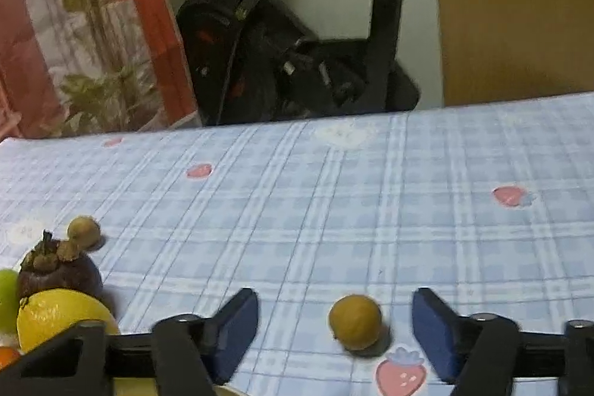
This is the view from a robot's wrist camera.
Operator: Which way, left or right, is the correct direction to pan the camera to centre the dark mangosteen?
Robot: Left
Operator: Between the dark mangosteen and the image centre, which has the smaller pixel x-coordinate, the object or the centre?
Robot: The object
